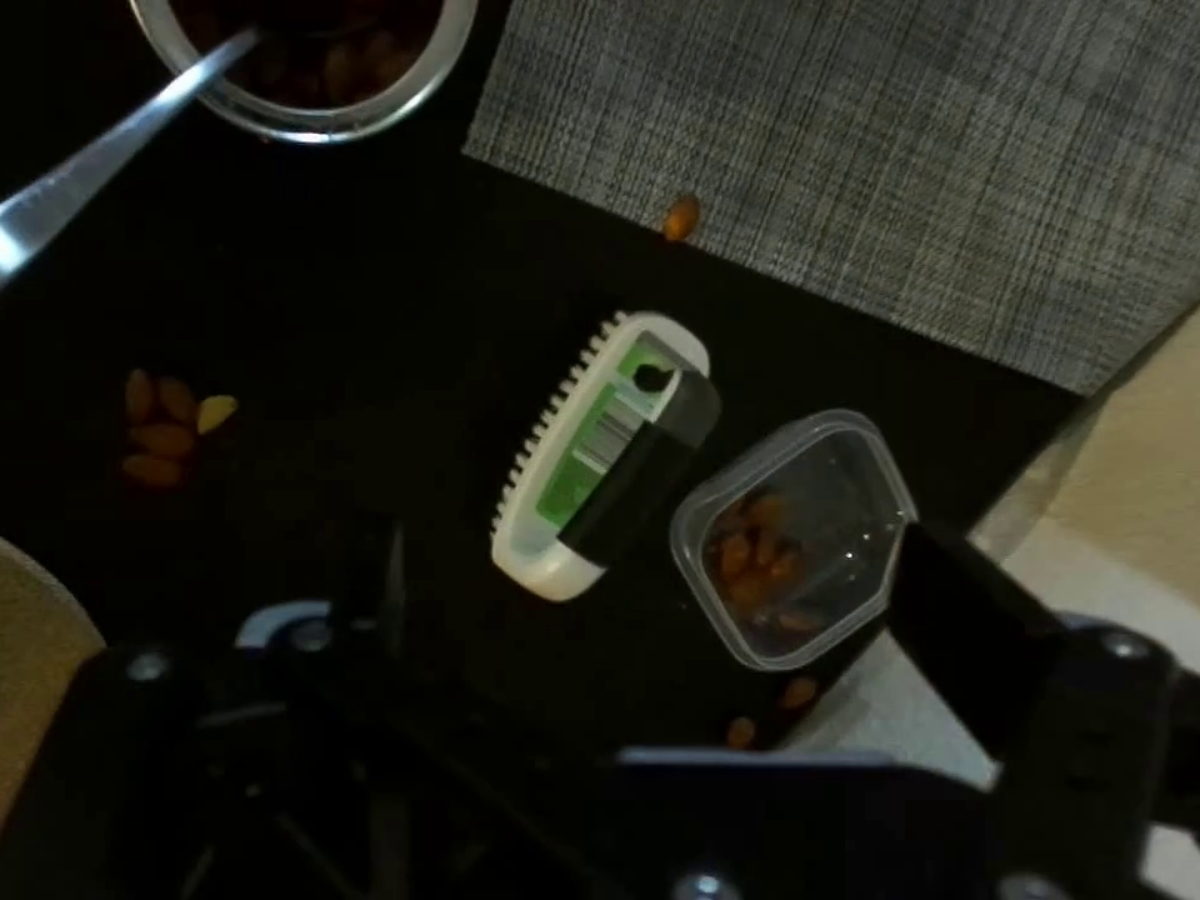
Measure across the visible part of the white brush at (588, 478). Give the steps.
Physical span ≈ 10.4 cm
Opposite edges: (519, 584), (688, 330)
Apparent span = √((688 - 519)² + (584 - 330)²) = 305 px
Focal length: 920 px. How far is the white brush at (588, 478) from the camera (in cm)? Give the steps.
Distance from the camera = focal length × physical span / apparent span = 920 × 10.4 / 305 = 31.4 cm
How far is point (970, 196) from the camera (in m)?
0.354
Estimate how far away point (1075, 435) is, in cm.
39.9
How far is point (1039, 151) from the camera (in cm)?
35.5
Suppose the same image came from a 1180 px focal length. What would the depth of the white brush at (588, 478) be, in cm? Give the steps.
Distance from the camera = focal length × physical span / apparent span = 1180 × 10.4 / 305 = 40.2 cm
